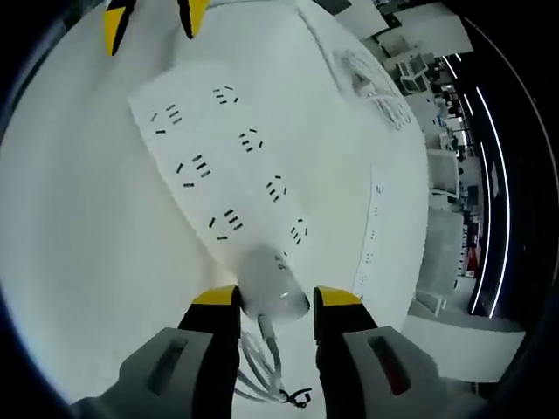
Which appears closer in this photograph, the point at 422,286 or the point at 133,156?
the point at 133,156

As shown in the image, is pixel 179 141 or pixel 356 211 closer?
pixel 179 141

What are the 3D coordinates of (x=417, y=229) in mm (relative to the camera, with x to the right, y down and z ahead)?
(468, 66, 494)

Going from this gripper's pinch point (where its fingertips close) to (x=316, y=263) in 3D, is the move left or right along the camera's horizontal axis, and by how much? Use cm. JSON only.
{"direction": "right", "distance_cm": 3.5}

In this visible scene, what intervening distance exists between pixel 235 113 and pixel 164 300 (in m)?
0.166

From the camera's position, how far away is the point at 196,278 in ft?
0.457

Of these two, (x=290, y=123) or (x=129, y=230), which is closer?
(x=129, y=230)

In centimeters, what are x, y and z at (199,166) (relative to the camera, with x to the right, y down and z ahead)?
(-5.3, -2.9, 11.4)

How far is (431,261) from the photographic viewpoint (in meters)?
0.638

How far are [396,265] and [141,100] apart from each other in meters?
0.547

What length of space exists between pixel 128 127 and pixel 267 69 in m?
0.164

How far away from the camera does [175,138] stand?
0.343 feet

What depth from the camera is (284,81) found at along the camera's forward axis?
186 millimetres

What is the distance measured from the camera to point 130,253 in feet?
0.356

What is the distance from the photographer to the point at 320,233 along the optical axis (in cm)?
21.8

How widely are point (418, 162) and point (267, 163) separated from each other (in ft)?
2.171

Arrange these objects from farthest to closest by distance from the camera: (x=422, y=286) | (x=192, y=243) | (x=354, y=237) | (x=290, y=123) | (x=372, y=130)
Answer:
(x=422, y=286) → (x=372, y=130) → (x=354, y=237) → (x=290, y=123) → (x=192, y=243)

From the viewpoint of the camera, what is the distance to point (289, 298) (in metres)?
0.093

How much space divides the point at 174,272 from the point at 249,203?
86mm

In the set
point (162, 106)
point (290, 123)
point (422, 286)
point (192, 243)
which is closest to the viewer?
point (162, 106)

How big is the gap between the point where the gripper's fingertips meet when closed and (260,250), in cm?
3.6

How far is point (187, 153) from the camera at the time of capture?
0.360 feet

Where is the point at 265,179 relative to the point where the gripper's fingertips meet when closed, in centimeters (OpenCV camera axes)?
(-2.2, -7.9, 1.6)

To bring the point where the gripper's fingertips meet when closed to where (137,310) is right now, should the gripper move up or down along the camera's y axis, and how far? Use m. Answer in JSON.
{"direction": "down", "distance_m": 0.031}

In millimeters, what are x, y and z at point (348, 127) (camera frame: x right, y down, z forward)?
(111, -130, 255)

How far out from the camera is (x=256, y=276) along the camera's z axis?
107mm

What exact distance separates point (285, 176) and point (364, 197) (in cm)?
15.9
